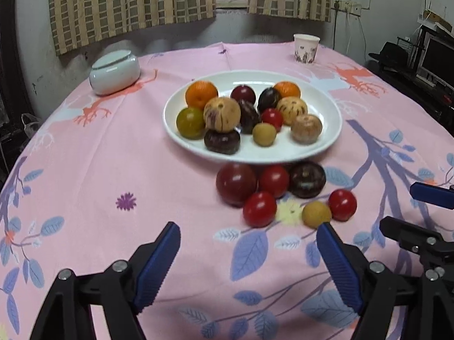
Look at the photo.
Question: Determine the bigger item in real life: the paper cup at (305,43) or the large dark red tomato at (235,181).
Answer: paper cup

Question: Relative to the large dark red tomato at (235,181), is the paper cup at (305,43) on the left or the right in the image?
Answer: right

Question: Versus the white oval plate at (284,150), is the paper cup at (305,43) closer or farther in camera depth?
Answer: farther

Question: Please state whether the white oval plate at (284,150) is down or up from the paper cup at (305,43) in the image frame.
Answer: down

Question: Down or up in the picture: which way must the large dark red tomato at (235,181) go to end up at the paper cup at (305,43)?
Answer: up

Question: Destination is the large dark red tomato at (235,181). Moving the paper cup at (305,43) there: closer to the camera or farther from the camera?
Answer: closer

